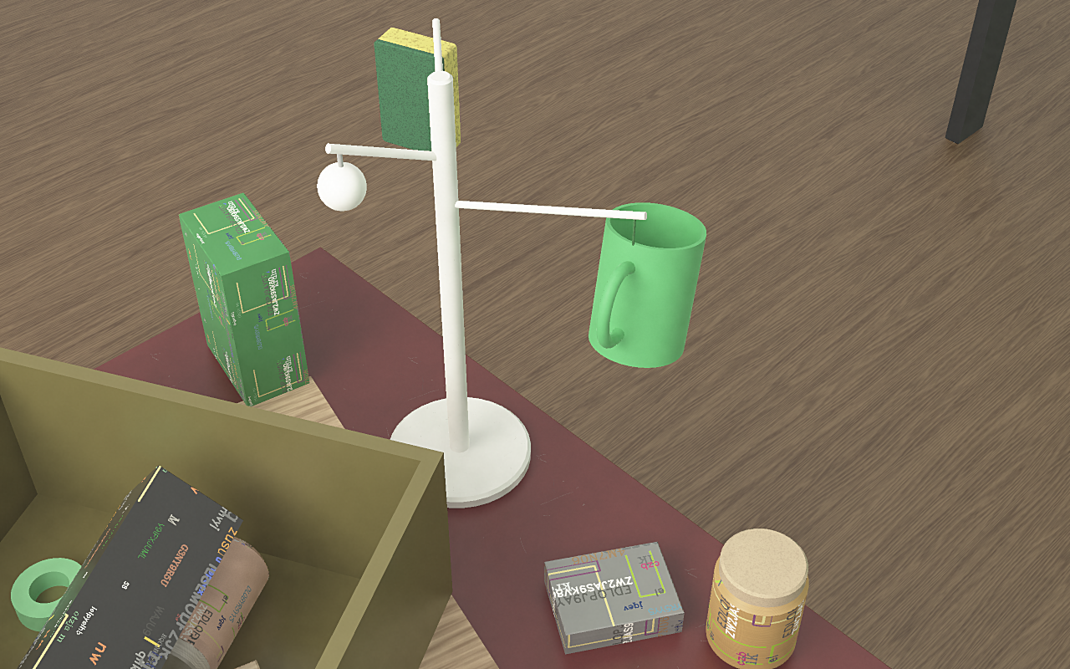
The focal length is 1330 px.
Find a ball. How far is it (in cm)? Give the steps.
Location: (342, 186)
Opposite edges: (318, 186), (366, 186)
Span in the image = 366 - 318 = 48 px
Actual span ~ 3.4 cm
Distance = focal length * actual span / span in the image = 1330 * 3.4 / 48 = 94.2 cm
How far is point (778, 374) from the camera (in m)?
2.44
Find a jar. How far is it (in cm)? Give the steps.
Location: (757, 599)
Opposite edges: (711, 591), (803, 607)
Span in the image = sqrt((803 - 711)**2 + (607 - 591)**2) = 93 px
Actual span ~ 7.0 cm
Distance = focal length * actual span / span in the image = 1330 * 7.0 / 93 = 100.1 cm
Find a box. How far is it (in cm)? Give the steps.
Location: (613, 597)
Opposite edges: (552, 608), (673, 585)
Span in the image = sqrt((673 - 552)**2 + (608 - 585)**2) = 123 px
Actual span ~ 10.1 cm
Distance = focal length * actual span / span in the image = 1330 * 10.1 / 123 = 109.2 cm
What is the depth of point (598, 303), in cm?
102.5
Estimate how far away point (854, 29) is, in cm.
337.1
